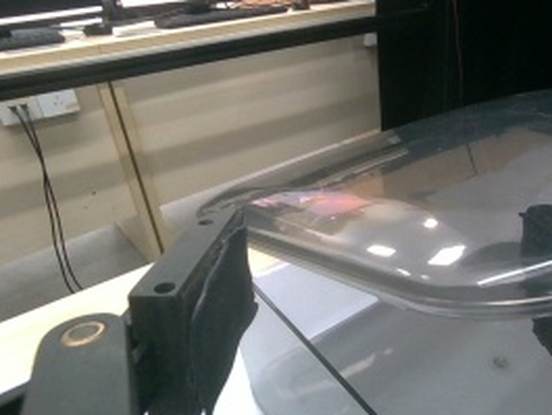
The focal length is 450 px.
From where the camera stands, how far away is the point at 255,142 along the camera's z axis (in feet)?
5.172

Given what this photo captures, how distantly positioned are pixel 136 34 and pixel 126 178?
0.416 metres

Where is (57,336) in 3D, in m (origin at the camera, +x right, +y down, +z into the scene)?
(-0.031, 0.019, 0.069)

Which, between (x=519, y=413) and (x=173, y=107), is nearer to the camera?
(x=519, y=413)

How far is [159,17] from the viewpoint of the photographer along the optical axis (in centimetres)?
157.3

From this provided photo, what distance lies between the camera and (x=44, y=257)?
5.830 ft

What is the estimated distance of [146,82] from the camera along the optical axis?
1339mm

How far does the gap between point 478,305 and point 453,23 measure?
1.370 meters

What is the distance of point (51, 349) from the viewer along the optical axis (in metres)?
0.067

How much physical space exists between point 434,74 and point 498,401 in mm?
1302

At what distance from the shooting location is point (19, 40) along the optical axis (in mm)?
1406

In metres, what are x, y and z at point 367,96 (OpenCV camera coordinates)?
(0.360, -0.431, 1.737)

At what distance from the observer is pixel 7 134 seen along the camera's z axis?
1191mm

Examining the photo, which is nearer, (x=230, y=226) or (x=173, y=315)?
(x=173, y=315)

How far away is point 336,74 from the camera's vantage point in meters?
1.627

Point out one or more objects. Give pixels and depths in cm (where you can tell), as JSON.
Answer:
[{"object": "box wall", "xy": [367, 376], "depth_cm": 23.1}, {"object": "lid", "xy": [523, 201]}]

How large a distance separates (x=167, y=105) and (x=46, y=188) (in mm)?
393

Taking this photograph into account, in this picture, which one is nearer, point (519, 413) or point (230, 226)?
point (230, 226)
